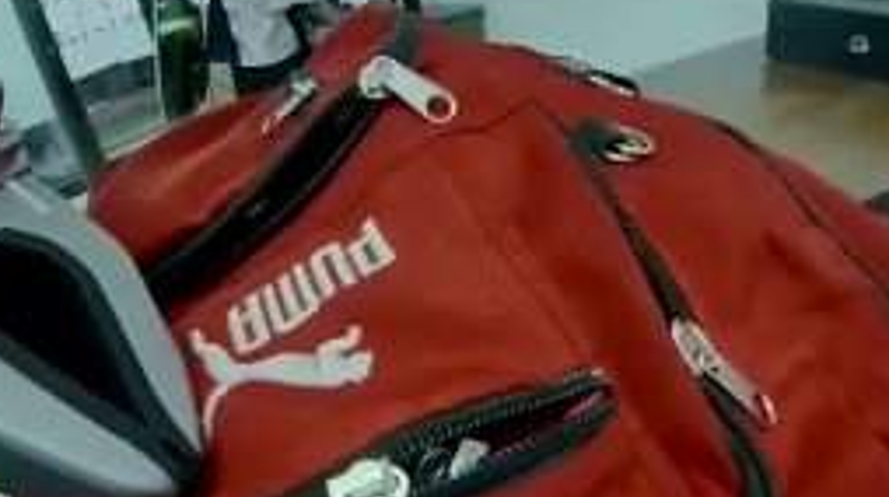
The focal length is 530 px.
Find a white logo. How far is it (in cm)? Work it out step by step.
Position in the image: (306, 285)
Endpoints: (231, 339), (386, 238)
Size in pixels = √((386 - 231)² + (339 - 238)²) = 185 px
Real size ≈ 6.1 cm
Depth = focal length · real size / size in pixels = 530 · 6.1 / 185 = 17.5 cm
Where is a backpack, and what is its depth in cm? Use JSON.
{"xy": [509, 292], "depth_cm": 15.4}
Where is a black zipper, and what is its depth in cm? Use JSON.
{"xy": [414, 442], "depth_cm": 13.1}
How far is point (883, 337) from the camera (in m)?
0.142
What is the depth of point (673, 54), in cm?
92.8
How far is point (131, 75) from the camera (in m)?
3.750
